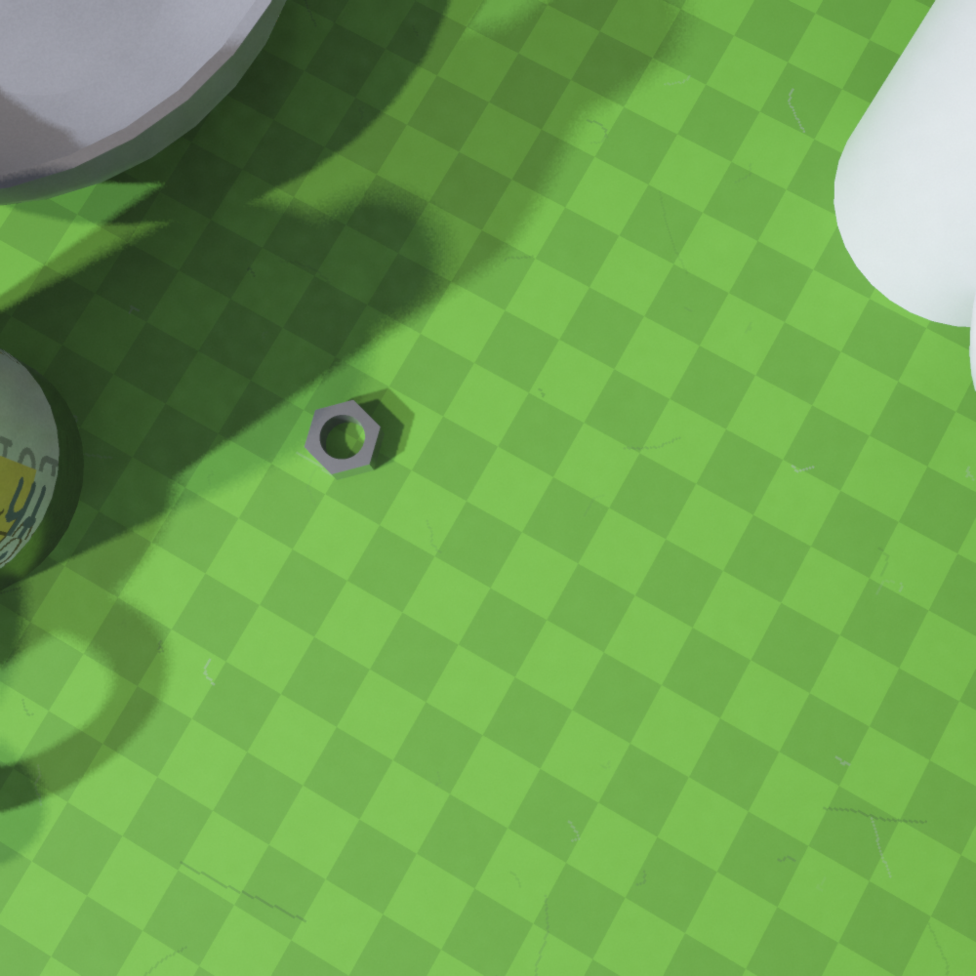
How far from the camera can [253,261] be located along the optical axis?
277 mm

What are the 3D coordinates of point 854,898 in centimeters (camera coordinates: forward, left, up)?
(25.0, -8.3, -9.2)

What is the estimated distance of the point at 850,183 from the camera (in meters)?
0.262

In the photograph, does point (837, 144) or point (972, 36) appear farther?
point (837, 144)

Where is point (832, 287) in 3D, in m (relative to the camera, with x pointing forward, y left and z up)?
(0.272, -0.084, 0.049)

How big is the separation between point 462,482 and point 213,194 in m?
0.097

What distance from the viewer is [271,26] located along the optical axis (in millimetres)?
243

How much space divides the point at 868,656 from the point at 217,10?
8.83 inches

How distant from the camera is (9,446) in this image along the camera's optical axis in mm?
231

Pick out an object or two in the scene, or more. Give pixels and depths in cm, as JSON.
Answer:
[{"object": "nut", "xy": [334, 419], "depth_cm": 26.4}]

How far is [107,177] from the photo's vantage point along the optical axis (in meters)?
0.247

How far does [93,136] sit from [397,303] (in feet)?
0.282

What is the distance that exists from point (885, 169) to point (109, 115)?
0.613 ft

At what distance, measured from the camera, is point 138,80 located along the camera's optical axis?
0.280m

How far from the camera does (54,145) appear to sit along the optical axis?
0.900 ft

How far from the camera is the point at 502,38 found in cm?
28.5

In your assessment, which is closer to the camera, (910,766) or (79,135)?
(910,766)

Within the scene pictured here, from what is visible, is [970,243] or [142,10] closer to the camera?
[970,243]
